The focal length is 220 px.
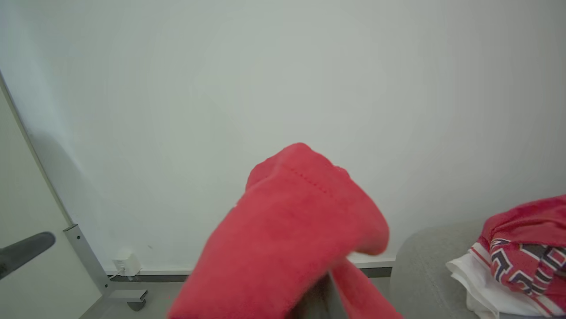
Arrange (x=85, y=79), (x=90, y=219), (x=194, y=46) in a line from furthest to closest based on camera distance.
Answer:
(x=90, y=219) > (x=85, y=79) > (x=194, y=46)

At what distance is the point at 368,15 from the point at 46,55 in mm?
1002

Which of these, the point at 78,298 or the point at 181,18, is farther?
the point at 78,298

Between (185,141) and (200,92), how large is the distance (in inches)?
6.42

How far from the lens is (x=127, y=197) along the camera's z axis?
2.688 feet

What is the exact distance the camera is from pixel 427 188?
0.581m

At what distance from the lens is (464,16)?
17.08 inches

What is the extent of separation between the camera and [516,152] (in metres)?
0.502

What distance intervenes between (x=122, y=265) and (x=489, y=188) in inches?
51.92

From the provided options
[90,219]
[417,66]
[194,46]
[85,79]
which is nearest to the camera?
[417,66]

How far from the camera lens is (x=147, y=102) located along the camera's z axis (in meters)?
0.663

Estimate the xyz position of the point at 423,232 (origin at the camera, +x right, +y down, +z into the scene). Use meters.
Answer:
(0.270, 0.103, 0.400)

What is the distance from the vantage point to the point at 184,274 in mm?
873

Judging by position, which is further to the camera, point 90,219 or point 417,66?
point 90,219

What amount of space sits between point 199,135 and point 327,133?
1.269 feet

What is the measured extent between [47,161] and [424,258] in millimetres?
1312

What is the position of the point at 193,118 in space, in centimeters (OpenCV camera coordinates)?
(-26.7, -18.1, 65.1)

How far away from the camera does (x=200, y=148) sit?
683 millimetres

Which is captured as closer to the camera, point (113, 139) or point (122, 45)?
point (122, 45)

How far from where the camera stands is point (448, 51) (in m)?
0.463

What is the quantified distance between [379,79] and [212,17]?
44.9 cm

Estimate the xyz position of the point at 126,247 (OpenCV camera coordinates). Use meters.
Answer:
(-0.668, 0.301, 0.918)

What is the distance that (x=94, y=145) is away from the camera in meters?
0.766
